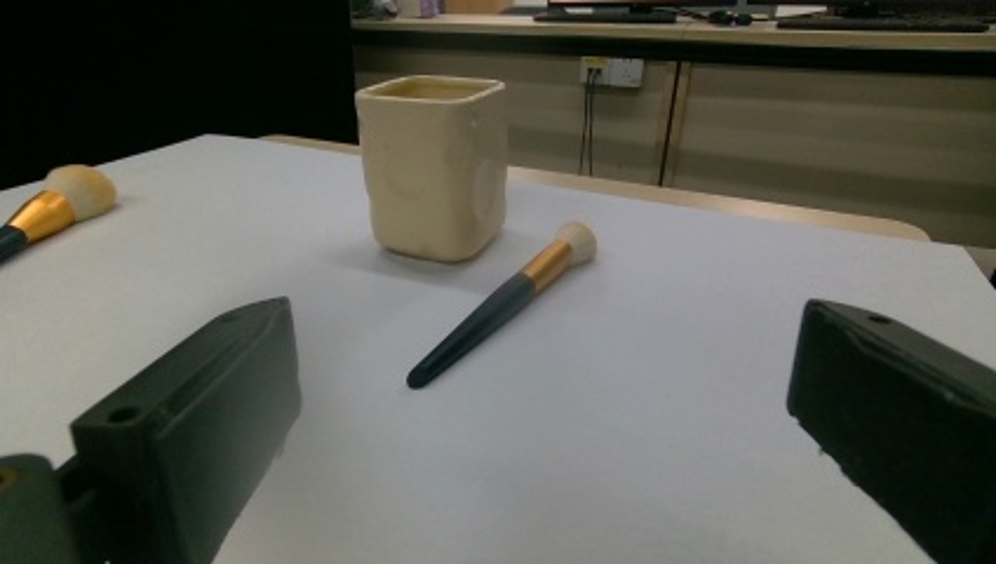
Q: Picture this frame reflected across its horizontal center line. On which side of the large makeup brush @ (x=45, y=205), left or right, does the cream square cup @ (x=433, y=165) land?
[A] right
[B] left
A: [A]
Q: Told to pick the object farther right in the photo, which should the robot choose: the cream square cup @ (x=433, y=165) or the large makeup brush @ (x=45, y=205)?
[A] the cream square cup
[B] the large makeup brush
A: [A]
